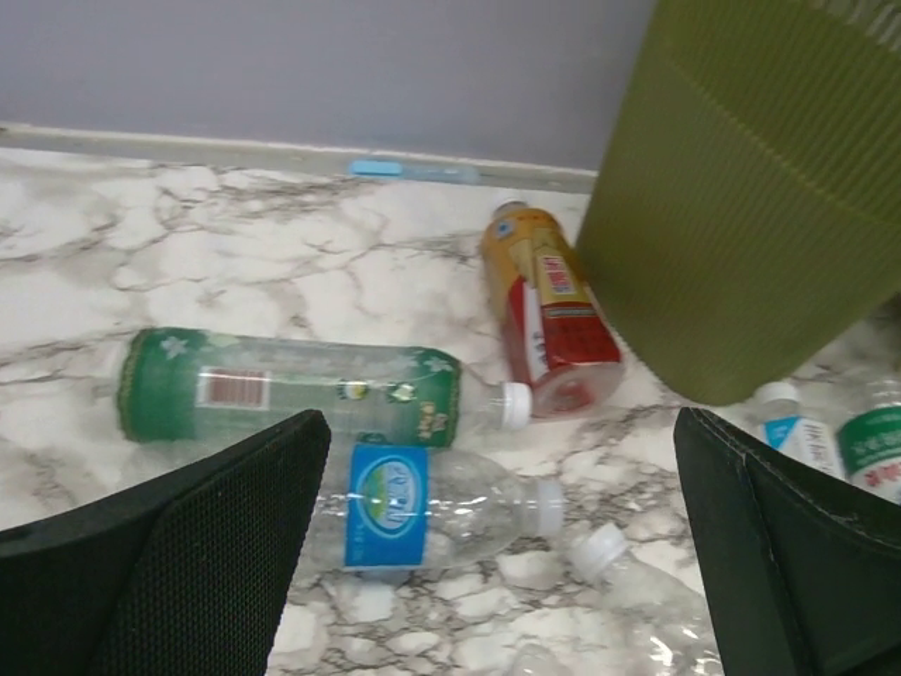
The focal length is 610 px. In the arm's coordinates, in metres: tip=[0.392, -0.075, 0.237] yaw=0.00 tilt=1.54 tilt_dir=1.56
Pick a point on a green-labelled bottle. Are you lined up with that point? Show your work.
Green-labelled bottle: at (210, 386)
Going straight down, the gripper lands at: (403, 633)
Gap right in the picture: about -0.115 m
Gap up in the picture: about 0.097 m
Picture right, in the arm's axes = (cos(yaw), sin(yaw)) = (cos(0.00), sin(0.00)) = (1.000, 0.000)
Picture up, in the arm's axes = (-sin(yaw), cos(yaw)) = (0.000, 1.000)
Move = gap right * picture right + gap up * picture up = -0.115 * (1.000, 0.000) + 0.097 * (0.000, 1.000) = (-0.115, 0.097) m
Target = tip + move = (0.392, -0.075) + (-0.115, 0.097) = (0.277, 0.022) m
Length of the move = sqrt((-0.115)^2 + 0.097^2) = 0.150 m
Lined up (within 0.02 m)? 0.150 >= 0.02, so no
